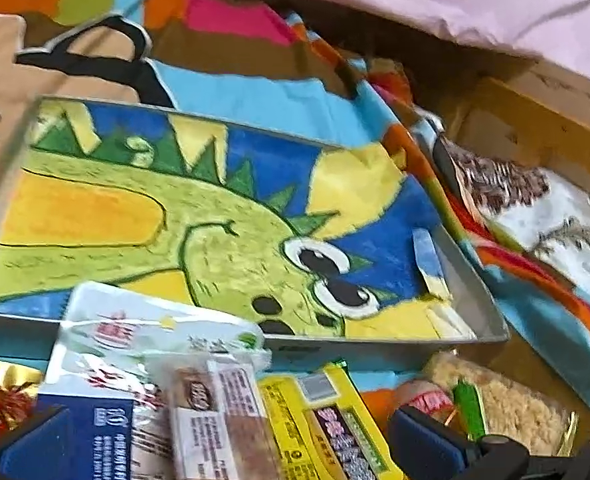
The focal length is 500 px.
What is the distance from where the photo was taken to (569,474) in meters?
0.075

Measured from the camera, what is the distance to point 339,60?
633 mm

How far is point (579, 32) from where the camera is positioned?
0.667 m

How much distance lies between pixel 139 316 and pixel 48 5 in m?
0.410

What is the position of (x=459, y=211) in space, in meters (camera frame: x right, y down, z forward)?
(0.183, -0.034, 0.527)

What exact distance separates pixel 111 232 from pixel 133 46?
9.84 inches

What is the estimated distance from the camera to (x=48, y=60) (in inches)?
15.92

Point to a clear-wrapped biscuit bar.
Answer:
(230, 453)

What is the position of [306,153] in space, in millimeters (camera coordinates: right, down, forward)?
(13, -86, 488)

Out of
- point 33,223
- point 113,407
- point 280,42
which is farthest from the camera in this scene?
point 280,42

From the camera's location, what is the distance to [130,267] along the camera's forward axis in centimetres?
30.8

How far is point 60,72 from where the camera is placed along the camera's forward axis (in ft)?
1.344

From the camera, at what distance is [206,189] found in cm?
41.1

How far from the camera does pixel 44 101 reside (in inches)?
15.04

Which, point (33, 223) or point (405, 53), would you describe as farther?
point (405, 53)

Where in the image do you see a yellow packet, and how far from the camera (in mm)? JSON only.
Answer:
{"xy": [335, 446], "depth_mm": 205}

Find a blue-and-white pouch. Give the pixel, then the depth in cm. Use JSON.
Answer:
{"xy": [91, 453], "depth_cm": 17.2}

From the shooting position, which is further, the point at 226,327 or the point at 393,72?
the point at 393,72

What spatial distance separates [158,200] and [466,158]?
0.435 meters

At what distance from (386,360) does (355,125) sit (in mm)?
345
